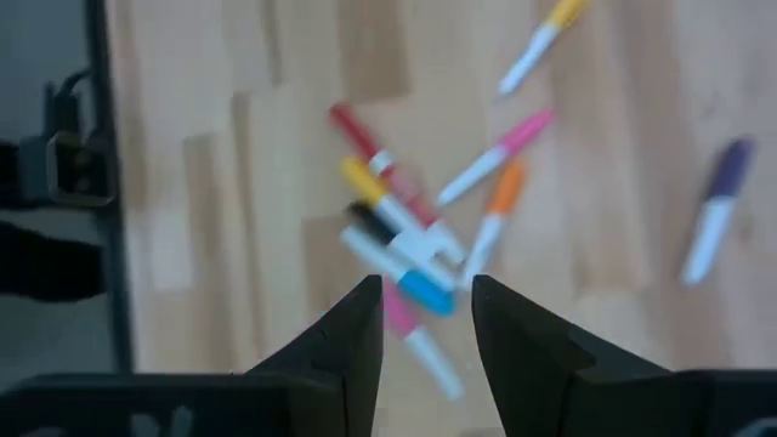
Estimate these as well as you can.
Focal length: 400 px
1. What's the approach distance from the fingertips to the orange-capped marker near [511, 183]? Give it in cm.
14.6 cm
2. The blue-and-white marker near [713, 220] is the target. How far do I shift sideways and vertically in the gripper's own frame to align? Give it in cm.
Right by 18.0 cm, down by 2.5 cm
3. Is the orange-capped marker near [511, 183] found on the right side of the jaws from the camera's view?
Yes
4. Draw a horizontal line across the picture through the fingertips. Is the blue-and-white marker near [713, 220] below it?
No
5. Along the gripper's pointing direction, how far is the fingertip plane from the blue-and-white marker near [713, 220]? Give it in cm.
12.0 cm
